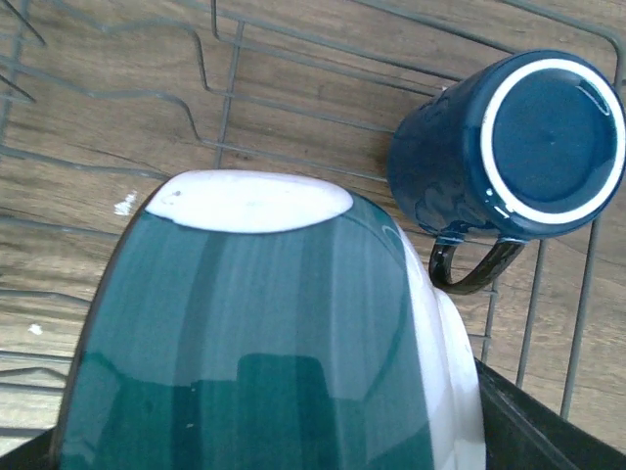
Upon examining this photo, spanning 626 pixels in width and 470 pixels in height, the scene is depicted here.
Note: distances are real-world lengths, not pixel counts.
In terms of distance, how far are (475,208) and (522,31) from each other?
0.200 m

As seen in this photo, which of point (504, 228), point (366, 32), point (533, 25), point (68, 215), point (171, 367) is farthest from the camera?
point (533, 25)

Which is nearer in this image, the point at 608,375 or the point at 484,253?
the point at 484,253

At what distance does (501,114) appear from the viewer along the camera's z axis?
0.518ft

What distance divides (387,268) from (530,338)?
0.274 m

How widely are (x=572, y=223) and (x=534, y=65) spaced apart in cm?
7.0

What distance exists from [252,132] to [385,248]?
18.8cm

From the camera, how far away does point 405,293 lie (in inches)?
2.73

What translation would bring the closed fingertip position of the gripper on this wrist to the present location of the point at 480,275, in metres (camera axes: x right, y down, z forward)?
(0.084, -0.014, 0.096)

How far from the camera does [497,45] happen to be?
279mm

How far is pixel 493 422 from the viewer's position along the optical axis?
2.72 inches

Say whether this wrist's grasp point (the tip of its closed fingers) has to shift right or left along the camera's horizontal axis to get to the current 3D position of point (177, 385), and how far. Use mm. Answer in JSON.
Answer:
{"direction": "left", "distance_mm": 21}

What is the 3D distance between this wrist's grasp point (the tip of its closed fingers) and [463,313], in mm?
212

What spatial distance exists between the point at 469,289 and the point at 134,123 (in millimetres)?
214

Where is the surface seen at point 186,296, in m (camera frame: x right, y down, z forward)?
(-0.020, 0.010, 0.062)

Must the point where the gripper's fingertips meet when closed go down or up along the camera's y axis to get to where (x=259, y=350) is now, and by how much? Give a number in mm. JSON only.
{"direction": "up", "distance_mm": 17}

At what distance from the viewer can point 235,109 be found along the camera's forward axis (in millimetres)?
240

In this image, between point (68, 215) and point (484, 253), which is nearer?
point (68, 215)

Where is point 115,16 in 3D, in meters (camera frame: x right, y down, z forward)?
(-0.116, -0.130, 0.225)

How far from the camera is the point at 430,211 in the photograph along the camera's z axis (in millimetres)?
209

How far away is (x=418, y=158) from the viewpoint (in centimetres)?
20.0

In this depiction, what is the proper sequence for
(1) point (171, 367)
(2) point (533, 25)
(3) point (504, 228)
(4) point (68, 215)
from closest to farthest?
1. (1) point (171, 367)
2. (3) point (504, 228)
3. (4) point (68, 215)
4. (2) point (533, 25)

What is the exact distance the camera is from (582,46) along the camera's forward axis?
0.294 metres

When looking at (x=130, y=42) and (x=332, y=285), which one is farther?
(x=130, y=42)

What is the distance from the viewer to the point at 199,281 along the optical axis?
63mm

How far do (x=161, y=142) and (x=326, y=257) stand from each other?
0.646ft

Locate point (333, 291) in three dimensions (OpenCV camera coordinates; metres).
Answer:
(0.004, 0.010, 0.065)
